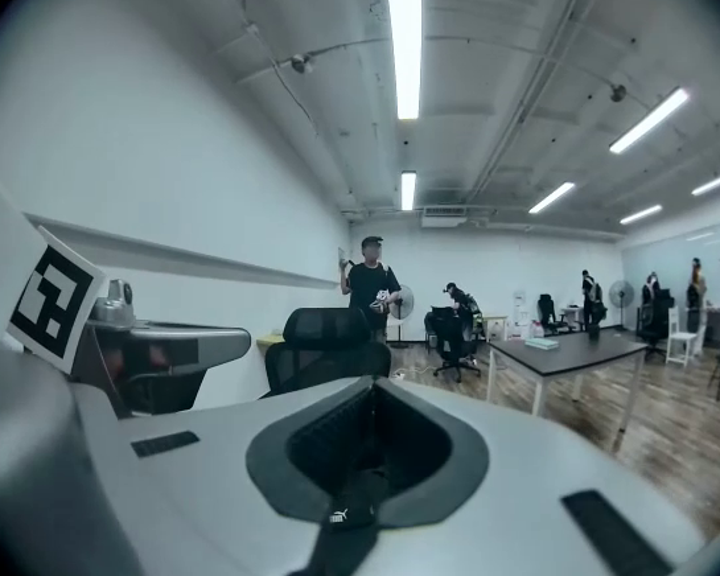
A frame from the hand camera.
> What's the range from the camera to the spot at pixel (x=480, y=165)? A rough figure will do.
103 in.
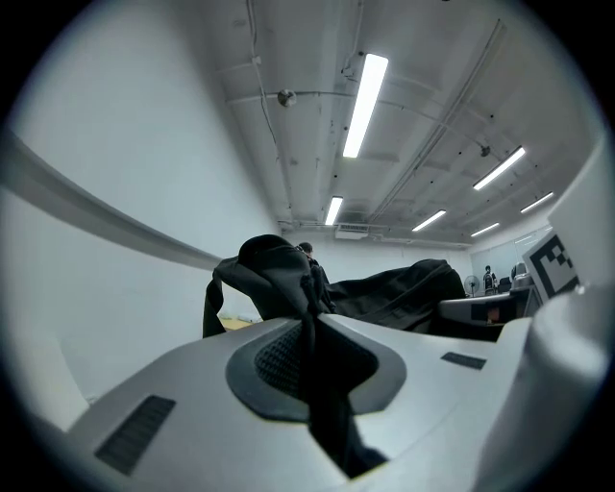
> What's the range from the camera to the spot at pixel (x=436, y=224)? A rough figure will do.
155 in.
